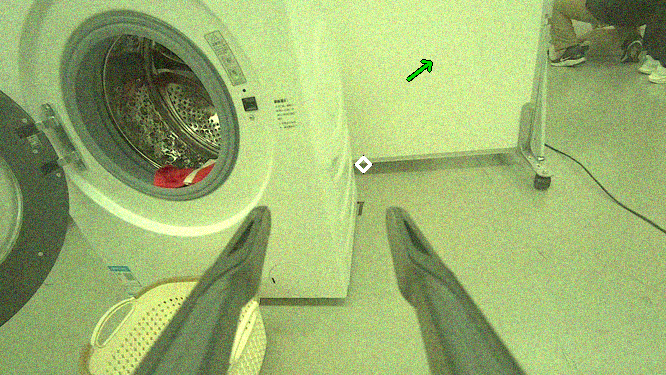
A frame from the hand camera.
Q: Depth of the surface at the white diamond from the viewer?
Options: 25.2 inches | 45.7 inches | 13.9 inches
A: 45.7 inches
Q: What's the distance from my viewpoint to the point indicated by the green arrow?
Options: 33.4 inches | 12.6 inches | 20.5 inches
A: 33.4 inches
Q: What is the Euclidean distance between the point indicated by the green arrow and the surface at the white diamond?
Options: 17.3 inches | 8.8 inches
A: 17.3 inches
